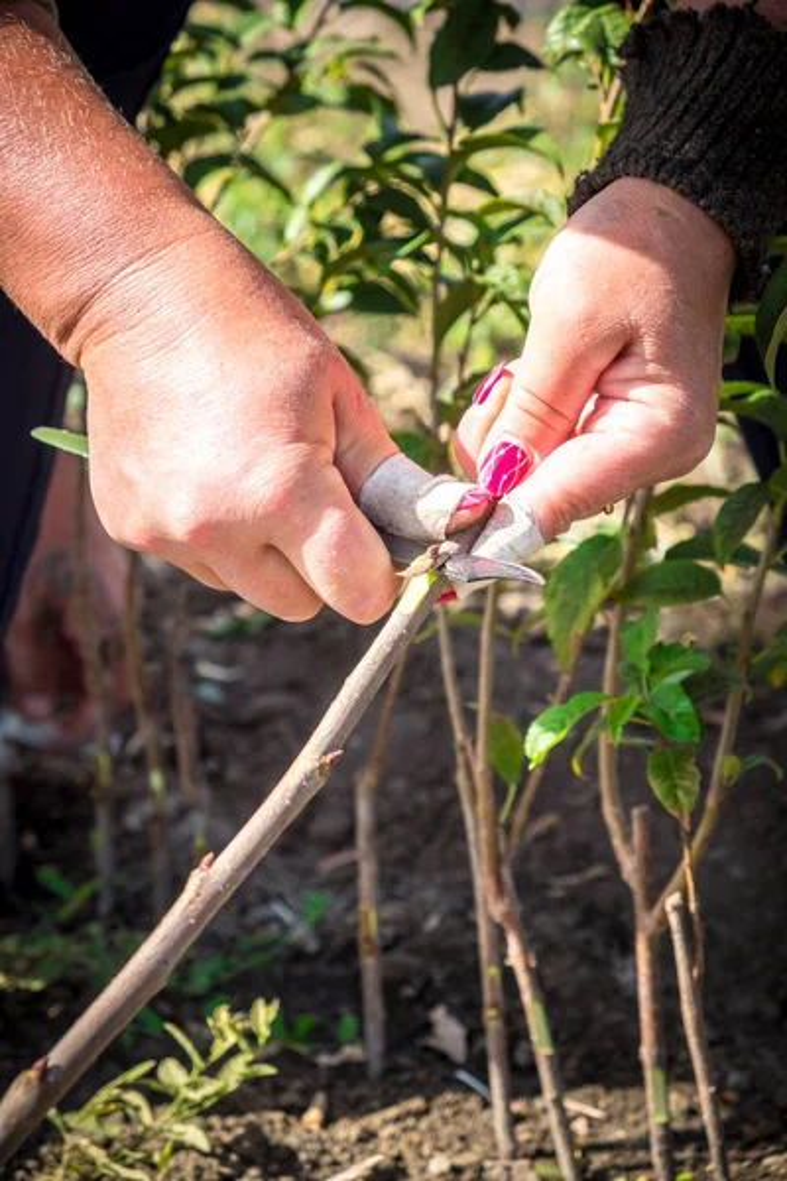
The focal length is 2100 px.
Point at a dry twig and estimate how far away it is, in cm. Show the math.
Location: (372, 886)
Opposite edges: (368, 1075), (404, 654)
Size in the image = sqrt((404 - 368)^2 + (1075 - 654)^2) = 423 px
Actual size ≈ 28.9 cm
Distance = focal length * actual size / size in the image = 2100 * 28.9 / 423 = 143.5 cm
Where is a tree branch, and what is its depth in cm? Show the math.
Location: (697, 1036)
Opposite edges: (673, 894), (723, 1180)
Size in the image = sqrt((723 - 673)^2 + (1180 - 894)^2) = 290 px
Actual size ≈ 17.0 cm
Distance = focal length * actual size / size in the image = 2100 * 17.0 / 290 = 123.1 cm
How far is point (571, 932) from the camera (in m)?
1.615
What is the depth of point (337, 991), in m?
1.585
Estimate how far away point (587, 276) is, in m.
1.086
